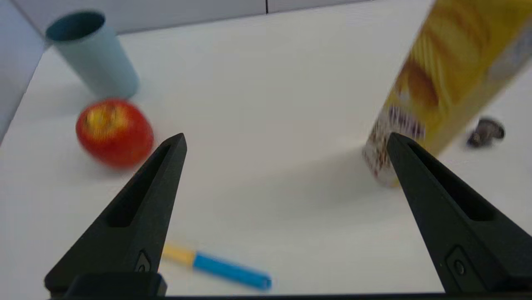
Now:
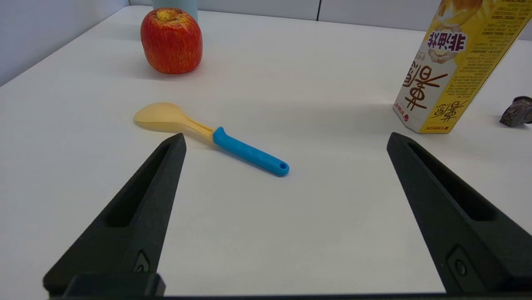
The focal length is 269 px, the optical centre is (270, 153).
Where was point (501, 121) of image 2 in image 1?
[469, 141]
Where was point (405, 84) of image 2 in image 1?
[370, 139]
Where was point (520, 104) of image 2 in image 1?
[483, 129]
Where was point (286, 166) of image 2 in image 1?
[269, 279]
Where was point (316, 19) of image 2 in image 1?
[266, 13]
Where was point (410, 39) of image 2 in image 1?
[372, 18]
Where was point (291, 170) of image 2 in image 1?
[276, 281]
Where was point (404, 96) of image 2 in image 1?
[372, 150]
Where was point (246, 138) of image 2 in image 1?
[225, 245]
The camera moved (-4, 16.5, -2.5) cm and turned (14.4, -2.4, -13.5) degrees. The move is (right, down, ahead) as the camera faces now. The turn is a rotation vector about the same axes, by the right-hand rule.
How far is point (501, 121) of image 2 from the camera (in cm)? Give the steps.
In image 1: (469, 141)
Lens distortion: small
Without the rotation = (469, 141) rotated by (-14.4, 2.4, 13.5) degrees = (485, 262)
Parallax in y = 262 - 121 = 141 px
Pixels from centre = 262 - 153 = 109 px
Depth = (focal length * move down - pixels from centre * move ahead) / parallax = (269 * 16.5 - 109 * (-2.5)) / 141 = (4438.5 - (-272.5)) / 141 = 4711 / 141 = 33.4 cm
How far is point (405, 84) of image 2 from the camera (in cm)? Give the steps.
In image 1: (370, 139)
Lens distortion: small
Without the rotation = (370, 139) rotated by (-14.4, 2.4, 13.5) degrees = (379, 234)
Parallax in y = 234 - 84 = 150 px
Pixels from centre = 234 - 153 = 81 px
Depth = (focal length * move down - pixels from centre * move ahead) / parallax = (269 * 16.5 - 81 * (-2.5)) / 150 = (4438.5 - (-202.5)) / 150 = 4641 / 150 = 30.9 cm
